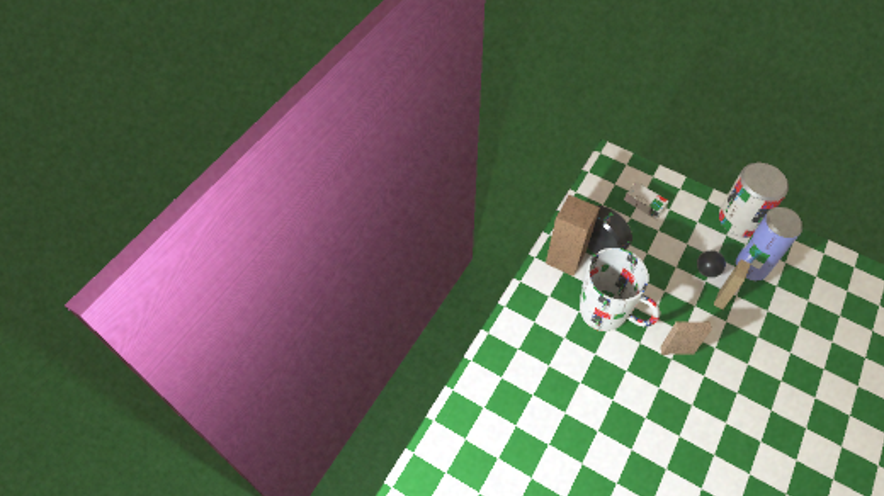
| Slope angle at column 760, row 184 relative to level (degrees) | 1 |
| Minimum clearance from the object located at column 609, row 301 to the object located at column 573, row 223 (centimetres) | 3 |
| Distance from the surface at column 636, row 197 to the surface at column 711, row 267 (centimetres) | 17 |
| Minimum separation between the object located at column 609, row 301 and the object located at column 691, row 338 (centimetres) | 2 |
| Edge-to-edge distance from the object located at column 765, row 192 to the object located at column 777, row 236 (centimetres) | 3 |
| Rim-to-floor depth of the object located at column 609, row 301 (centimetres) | 11 |
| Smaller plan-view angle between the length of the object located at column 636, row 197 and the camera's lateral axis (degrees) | 40 |
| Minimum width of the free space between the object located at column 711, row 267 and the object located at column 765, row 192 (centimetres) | 6 |
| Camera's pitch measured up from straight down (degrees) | 32 |
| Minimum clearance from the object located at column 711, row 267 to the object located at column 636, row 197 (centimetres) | 9 |
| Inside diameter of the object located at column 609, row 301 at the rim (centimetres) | 8 |
